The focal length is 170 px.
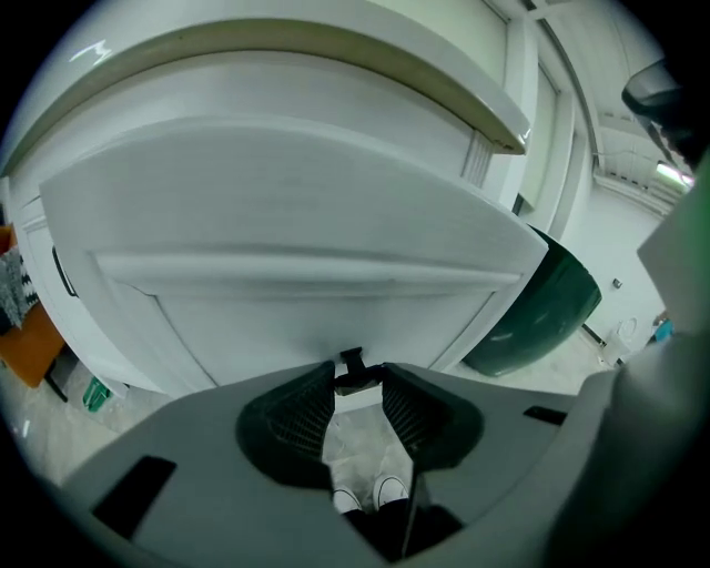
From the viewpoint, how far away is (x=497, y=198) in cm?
80.5

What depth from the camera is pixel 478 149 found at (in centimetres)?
73.4

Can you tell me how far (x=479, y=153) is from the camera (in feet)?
2.468

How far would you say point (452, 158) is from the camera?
29.43 inches

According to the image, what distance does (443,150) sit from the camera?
71.1 centimetres

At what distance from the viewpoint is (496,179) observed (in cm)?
78.3
